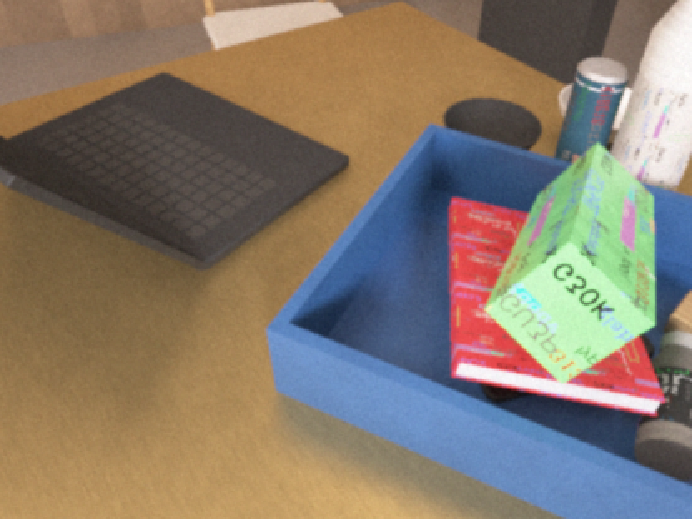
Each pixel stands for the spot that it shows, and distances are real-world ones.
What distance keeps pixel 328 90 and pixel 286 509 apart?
1.832ft

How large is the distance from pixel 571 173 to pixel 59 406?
43.4 centimetres

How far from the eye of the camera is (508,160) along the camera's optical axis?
0.57 metres

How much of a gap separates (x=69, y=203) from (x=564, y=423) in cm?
38.4

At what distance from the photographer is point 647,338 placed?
1.573ft

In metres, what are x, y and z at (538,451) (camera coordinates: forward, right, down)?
(0.358, 0.118, 0.117)

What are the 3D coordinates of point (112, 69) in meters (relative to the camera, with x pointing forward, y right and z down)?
(2.620, -0.999, -0.825)

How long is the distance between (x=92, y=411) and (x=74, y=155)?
0.33 m

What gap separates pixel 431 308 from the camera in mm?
519

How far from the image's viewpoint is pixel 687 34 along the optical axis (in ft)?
1.55

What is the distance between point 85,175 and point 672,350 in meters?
0.58

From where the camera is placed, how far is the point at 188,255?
530mm

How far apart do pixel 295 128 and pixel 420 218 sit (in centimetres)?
22.3

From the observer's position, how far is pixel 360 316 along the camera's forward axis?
0.52m

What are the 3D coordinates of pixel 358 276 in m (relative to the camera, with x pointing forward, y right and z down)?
(0.522, 0.012, 0.015)

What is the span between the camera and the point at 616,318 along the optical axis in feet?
1.08

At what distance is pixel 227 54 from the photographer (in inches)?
34.54

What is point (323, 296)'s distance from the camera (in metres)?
0.46
